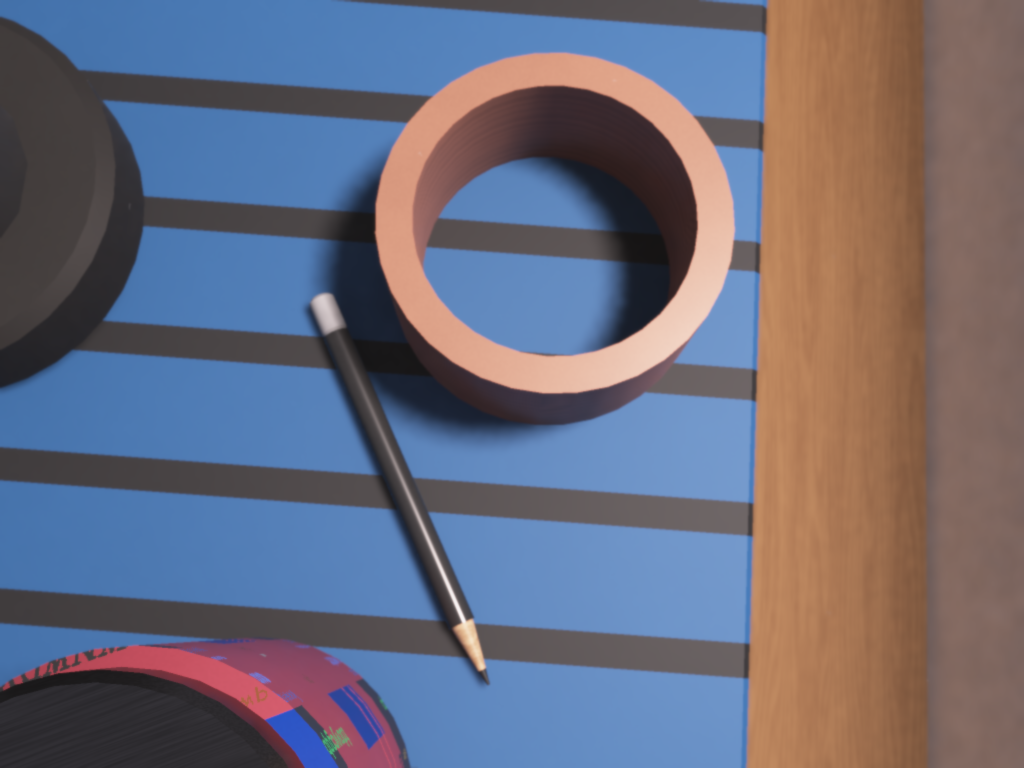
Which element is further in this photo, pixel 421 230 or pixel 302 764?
pixel 421 230

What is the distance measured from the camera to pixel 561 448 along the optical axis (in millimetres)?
332

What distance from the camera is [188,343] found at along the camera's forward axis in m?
0.337

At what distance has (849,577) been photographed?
0.936m

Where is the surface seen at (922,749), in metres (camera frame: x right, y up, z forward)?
(0.334, -0.297, 0.908)

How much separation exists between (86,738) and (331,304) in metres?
0.172

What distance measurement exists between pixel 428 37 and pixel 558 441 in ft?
0.451

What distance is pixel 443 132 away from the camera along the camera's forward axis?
0.987 ft

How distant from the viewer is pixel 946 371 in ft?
3.043

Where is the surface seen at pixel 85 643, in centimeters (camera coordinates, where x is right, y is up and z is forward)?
(-12.1, -7.4, 31.8)

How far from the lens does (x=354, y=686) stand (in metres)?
0.286

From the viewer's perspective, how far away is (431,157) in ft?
0.994

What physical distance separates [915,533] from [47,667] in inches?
33.80

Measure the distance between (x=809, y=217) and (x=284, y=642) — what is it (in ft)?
2.644

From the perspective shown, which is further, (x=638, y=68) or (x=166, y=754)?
(x=638, y=68)

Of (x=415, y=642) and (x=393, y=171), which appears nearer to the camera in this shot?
(x=393, y=171)

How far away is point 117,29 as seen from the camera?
14.10 inches
